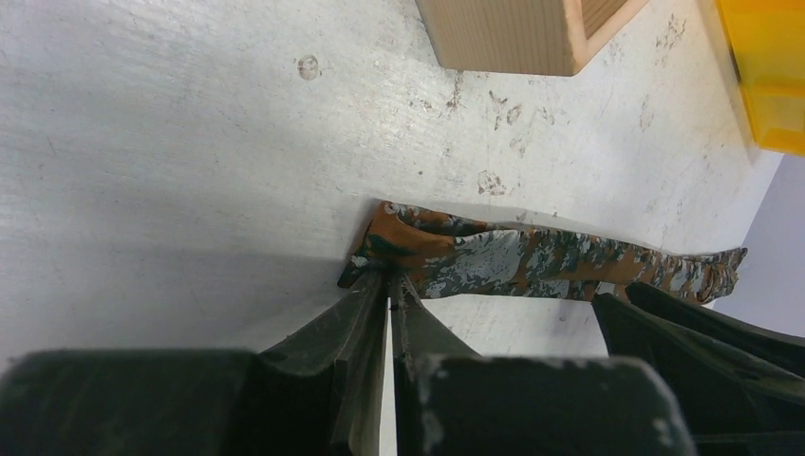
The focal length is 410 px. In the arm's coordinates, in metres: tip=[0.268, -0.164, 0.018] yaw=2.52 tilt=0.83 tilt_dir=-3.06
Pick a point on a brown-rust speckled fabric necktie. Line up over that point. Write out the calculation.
Brown-rust speckled fabric necktie: pixel (459, 256)
Where the gripper would land: (367, 268)
Offset right in the image ≈ 0.037 m
Offset up in the image ≈ -0.002 m
Image right, in the arm's axes = (cos(yaw), sin(yaw)) = (cos(2.52), sin(2.52)) = (-0.813, 0.582)
Image up, in the arm's axes = (-sin(yaw), cos(yaw)) = (-0.582, -0.813)
Move = offset right × image right + offset up × image up = 0.037 × (-0.813, 0.582) + (-0.002) × (-0.582, -0.813) = (-0.029, 0.023) m
New position = tip + move = (0.268, -0.164) + (-0.029, 0.023) = (0.239, -0.141) m
Length of the move = √((-0.029)² + 0.023²) = 0.037 m
Lined up already (within 0.02 m)? 0.037 ≥ 0.02, so no
